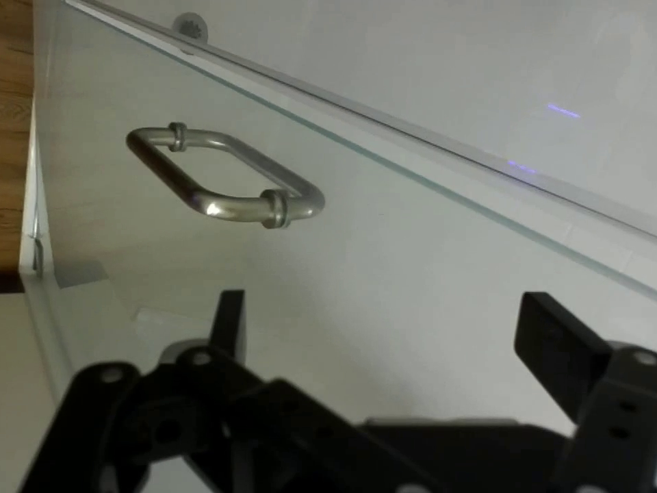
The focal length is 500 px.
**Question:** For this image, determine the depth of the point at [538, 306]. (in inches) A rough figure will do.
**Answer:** Close to 6 in.

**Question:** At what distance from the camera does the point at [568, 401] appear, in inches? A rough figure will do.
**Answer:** The point at [568, 401] sits about 5 in away.

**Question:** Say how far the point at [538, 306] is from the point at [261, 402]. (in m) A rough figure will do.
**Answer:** 0.10 m

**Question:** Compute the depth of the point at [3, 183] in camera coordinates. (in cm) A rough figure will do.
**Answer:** Its depth is about 130 cm.

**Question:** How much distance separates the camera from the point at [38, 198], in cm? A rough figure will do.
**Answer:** 137 cm from the camera.

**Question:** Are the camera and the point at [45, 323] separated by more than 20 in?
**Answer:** Yes

